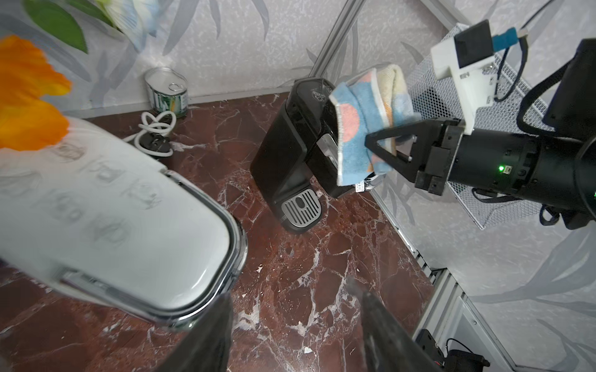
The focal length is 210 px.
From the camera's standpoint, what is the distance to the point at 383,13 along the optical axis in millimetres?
551

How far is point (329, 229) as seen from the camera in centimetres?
52.0

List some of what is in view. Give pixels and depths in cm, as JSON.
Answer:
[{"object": "black coffee machine", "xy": [283, 145], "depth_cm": 37.2}, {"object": "cloth", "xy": [361, 109], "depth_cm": 26.6}]

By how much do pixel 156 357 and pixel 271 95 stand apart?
2.025 feet

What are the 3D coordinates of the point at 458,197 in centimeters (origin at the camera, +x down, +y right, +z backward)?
(2.5, 35.3, -45.4)

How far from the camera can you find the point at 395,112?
0.255 m

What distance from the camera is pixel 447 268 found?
2.118 ft

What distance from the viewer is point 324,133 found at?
0.307 metres

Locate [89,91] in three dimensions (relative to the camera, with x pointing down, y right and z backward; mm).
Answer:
(-168, -395, -399)

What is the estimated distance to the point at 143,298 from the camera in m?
0.142

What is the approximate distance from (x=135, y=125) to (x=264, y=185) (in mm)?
288

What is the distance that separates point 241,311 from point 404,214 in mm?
572

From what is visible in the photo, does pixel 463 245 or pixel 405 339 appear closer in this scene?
pixel 405 339

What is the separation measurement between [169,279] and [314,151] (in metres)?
0.248

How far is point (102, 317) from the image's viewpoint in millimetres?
291

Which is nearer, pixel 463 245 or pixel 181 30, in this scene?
pixel 181 30

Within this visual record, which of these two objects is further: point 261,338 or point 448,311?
point 448,311

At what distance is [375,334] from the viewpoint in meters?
0.077
